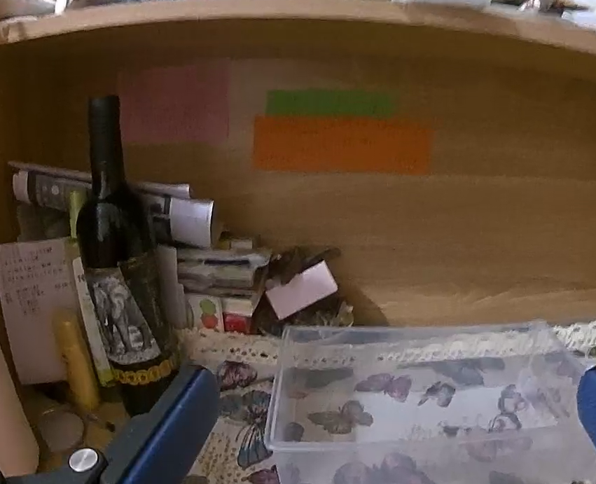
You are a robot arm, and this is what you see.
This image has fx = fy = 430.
Please verify whether the lens is less than 700 millimeters from point (534,270). -> yes
Please tell me the depth of point (100,472) as seen from the camera. Use mm. -> Estimated at 70 millimeters.
I need the actual distance from point (402,35) to point (543,183), not the on-screen one. Use mm. -> Roughly 314 millimeters in a straight line.
Next: point (402,35) or point (543,183), which is closer to the camera? -> It's point (402,35).
